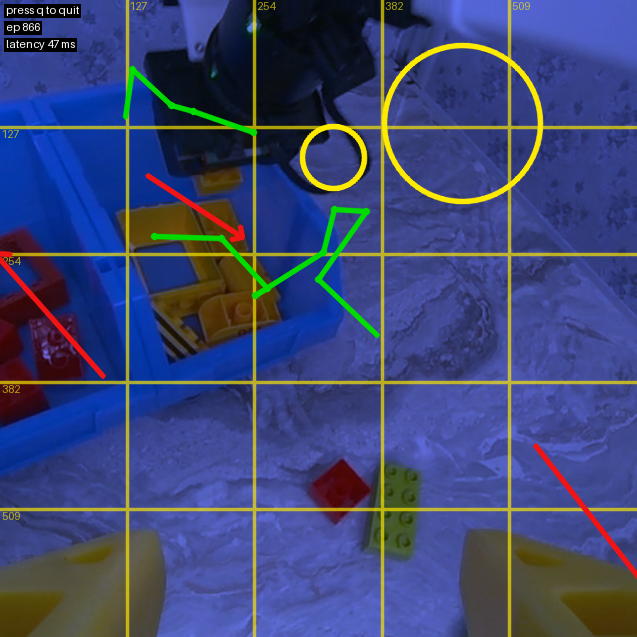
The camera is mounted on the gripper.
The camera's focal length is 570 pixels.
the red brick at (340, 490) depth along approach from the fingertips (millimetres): 251
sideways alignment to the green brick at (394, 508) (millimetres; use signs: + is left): -60
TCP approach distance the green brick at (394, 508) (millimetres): 244
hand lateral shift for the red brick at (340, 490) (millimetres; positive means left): -21
